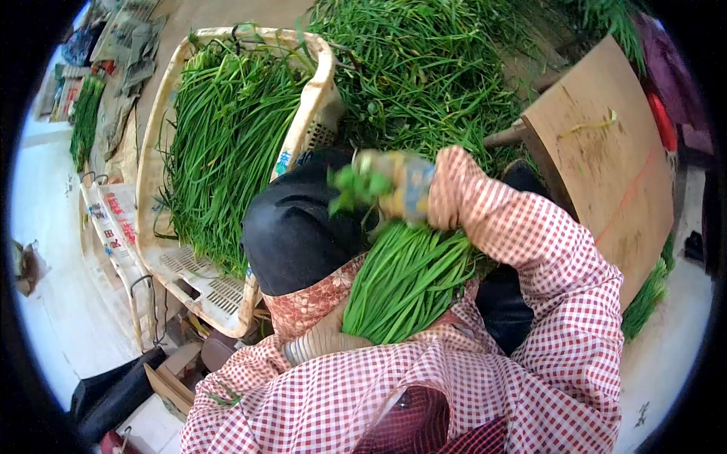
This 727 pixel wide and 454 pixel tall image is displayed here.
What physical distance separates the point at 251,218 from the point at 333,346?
0.624 ft

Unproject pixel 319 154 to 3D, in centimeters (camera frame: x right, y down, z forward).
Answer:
(-10.9, -15.9, 52.3)

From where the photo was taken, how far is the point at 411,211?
0.241 meters

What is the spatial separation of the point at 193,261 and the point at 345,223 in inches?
24.77

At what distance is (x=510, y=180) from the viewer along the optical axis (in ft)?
2.096

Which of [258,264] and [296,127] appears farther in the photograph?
[296,127]

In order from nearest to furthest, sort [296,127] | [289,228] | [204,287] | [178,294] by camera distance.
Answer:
[289,228] < [296,127] < [178,294] < [204,287]

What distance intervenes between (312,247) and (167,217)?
2.096 feet

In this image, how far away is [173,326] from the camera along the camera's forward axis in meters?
0.865

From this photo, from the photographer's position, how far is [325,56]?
0.305 m

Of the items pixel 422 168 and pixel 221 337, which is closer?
pixel 422 168

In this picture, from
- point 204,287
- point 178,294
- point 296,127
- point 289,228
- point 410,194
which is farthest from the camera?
point 204,287

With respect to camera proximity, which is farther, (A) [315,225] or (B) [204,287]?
(B) [204,287]

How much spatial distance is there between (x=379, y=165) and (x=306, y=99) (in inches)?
7.57

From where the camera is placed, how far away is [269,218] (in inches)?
10.20

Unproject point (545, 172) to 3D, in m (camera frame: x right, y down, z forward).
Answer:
(0.328, -0.090, 0.324)

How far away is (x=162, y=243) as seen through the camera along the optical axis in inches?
22.98

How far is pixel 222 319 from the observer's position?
0.482 meters

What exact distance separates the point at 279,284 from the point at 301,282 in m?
0.029

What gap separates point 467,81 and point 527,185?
369mm

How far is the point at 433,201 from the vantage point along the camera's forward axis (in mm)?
223

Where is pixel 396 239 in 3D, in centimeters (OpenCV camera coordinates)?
(3.9, 2.3, 29.7)

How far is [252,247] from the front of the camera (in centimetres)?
26.4
